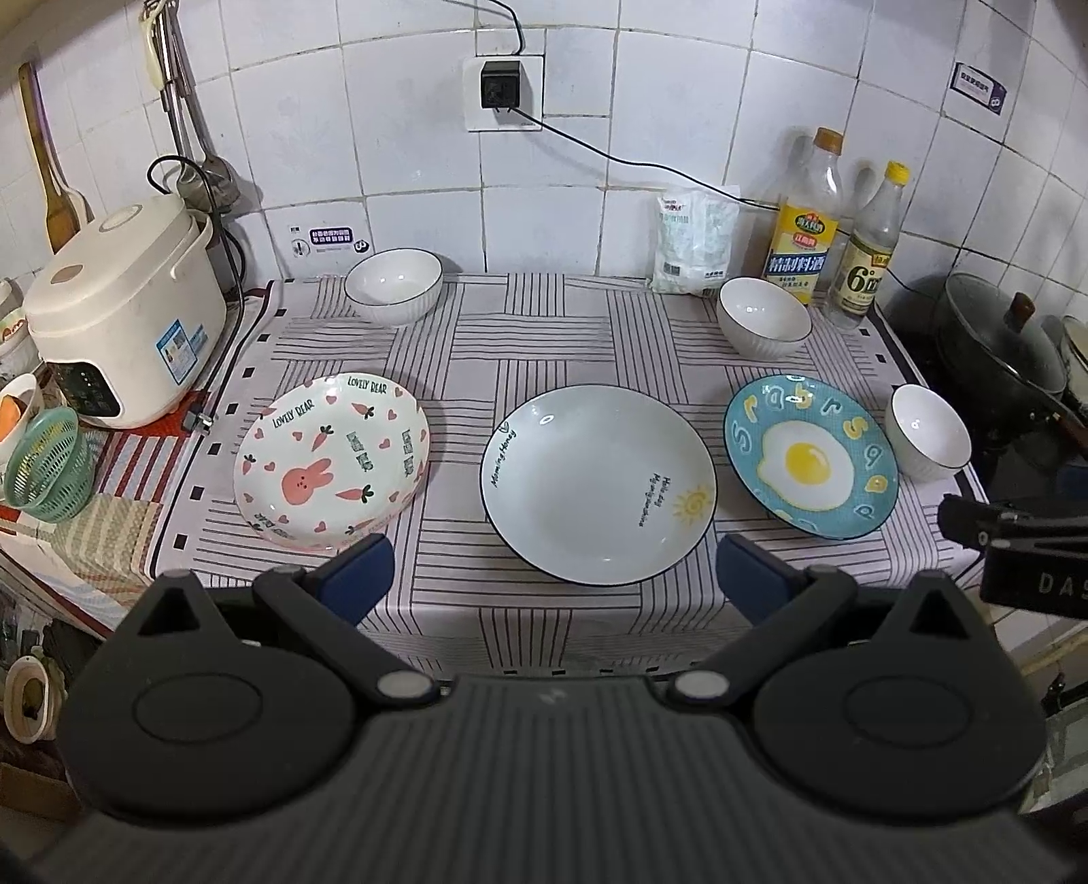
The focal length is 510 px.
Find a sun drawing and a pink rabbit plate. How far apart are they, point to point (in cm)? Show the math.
Sun drawing: at (693, 506), depth ≈ 41.9 cm
Pink rabbit plate: at (332, 461), depth ≈ 45.7 cm
Gap in the image plane ≈ 33.3 cm
Depth gap = 45.7 - 41.9 = 3.8 cm
Distance = sqrt(gap in the image plane^2 + depth gap^2) = sqrt(33.3^2 + 3.8^2) = 33.5 cm
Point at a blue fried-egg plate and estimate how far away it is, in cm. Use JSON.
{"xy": [808, 457], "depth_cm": 46.3}
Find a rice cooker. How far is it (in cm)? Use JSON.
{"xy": [122, 319], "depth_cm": 37.7}
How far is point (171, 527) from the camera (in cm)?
40.6
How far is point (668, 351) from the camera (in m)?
0.57
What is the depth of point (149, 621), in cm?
6.2
